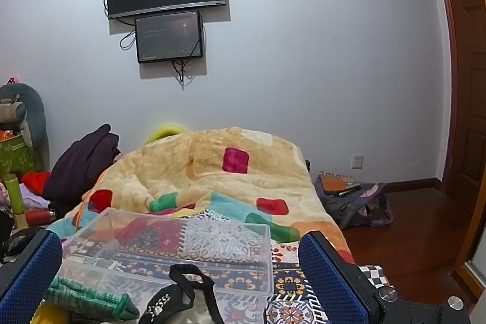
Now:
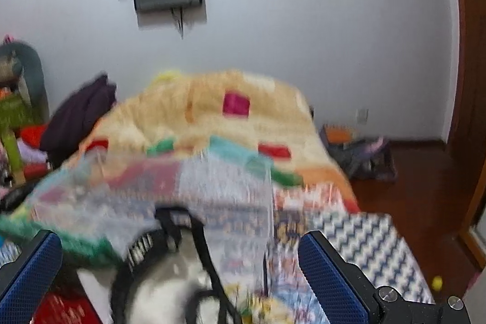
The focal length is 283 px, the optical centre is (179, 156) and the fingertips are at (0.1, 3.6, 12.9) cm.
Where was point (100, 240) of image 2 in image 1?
[122, 296]
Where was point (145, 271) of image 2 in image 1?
out of view
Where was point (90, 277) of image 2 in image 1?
out of view
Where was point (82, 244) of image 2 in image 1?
[105, 300]
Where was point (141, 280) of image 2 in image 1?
out of view
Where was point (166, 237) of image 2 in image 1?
[182, 296]
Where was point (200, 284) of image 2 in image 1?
out of view
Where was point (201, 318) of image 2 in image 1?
out of view
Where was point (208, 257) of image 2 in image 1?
[216, 311]
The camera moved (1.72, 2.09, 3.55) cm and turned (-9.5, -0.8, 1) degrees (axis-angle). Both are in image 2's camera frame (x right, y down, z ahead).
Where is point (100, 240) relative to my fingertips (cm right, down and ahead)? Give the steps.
In image 1: (122, 296)
Lens distortion: large, but it has little effect on this depth
Corrected for the turn = (122, 296) rotated by (9.5, 0.8, -1) degrees = (131, 242)
Disparity in x = 131 - 100 = 31 px
Pixels from centre = 131 - 179 = -48 px
Depth = (focal length · move right - pixels from centre · move ahead) / disparity = (283 · 1.72 - (-48) · 3.55) / 31 = (486.76 - (-170.4)) / 31 = 657.16 / 31 = 21.2 cm
Right of the camera ≈ -6.3 cm
Down from the camera ≈ 6.7 cm
From the fingertips = (right, down, depth) - fingertips = (-6.3, 6.7, 21.2) - (0.1, 3.6, 12.9) = (-6.4, 3.1, 8.3) cm
Is that point where the fingertips would close? no
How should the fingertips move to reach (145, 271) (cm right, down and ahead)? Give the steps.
In image 1: out of view, so can't triangulate
Depth ≈ 18.9 cm
Right of the camera ≈ -2.4 cm
Down from the camera ≈ 8.2 cm
From the fingertips = (right, down, depth) - fingertips = (-2.4, 8.2, 18.9) - (0.1, 3.6, 12.9) = (-2.5, 4.6, 6.0) cm
Is that point where the fingertips would close? no
